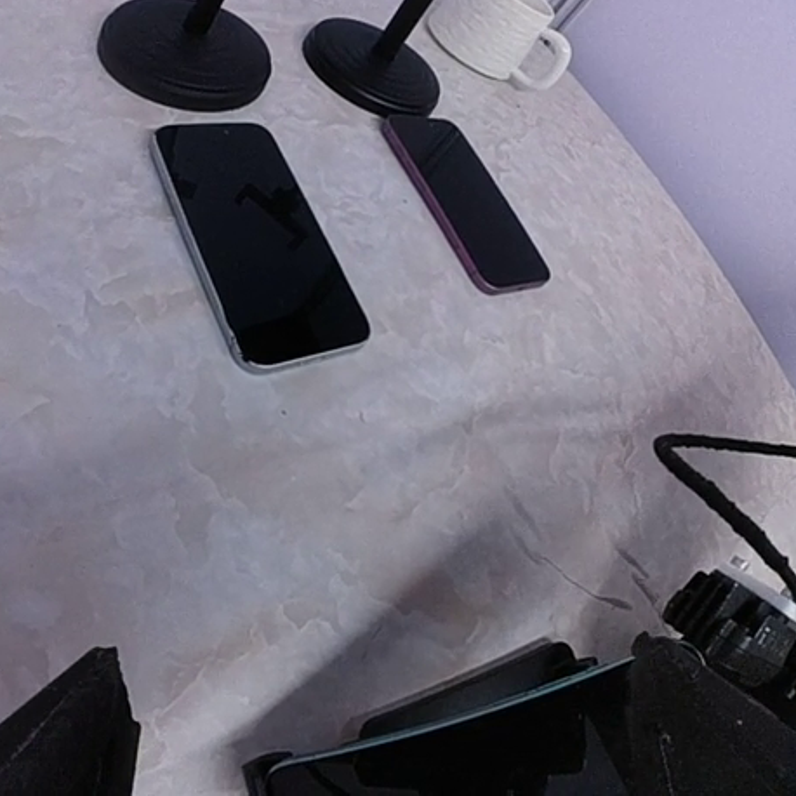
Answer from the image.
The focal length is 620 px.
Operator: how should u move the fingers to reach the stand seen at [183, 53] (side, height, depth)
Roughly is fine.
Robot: Estimate: 11 centimetres to the left, 12 centimetres up and 30 centimetres forward.
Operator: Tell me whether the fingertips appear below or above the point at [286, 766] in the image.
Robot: In the image, the fingertips are above the point at [286, 766].
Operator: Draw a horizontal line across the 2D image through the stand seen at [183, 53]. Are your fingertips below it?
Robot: Yes.
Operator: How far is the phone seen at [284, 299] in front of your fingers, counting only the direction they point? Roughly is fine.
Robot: The phone seen at [284, 299] is 20 centimetres ahead.
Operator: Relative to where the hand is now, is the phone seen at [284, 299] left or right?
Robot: Pretty sure it's left.
